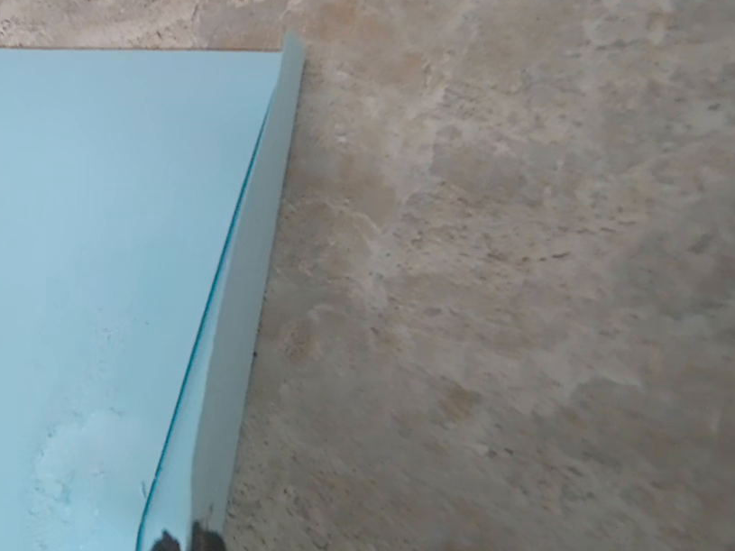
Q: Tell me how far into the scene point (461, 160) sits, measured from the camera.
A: 0.141 m
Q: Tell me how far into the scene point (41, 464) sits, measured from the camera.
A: 0.144 m
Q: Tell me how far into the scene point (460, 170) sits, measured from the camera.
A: 0.141 m
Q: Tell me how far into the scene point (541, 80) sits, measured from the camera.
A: 0.141 m
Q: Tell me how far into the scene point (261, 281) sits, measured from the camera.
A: 0.142 m
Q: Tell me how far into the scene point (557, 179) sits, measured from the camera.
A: 0.138 m
